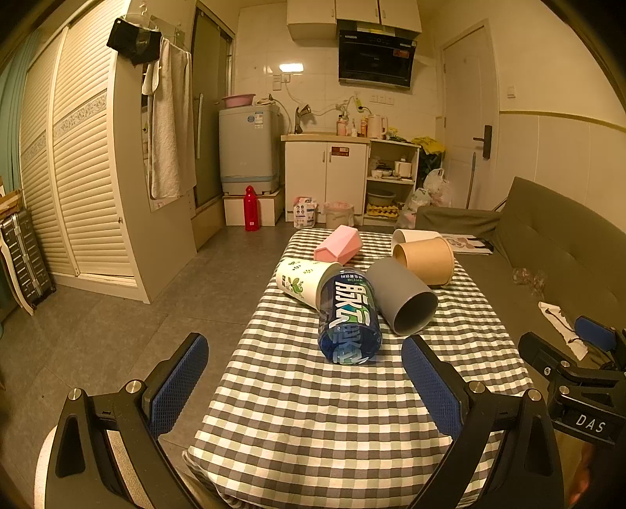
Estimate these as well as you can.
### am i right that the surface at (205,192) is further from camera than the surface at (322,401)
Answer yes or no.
yes

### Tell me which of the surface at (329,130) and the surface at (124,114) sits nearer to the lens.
surface at (124,114)

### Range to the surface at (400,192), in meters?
2.13

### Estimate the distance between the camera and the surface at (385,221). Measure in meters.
2.10

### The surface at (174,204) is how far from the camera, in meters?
1.29

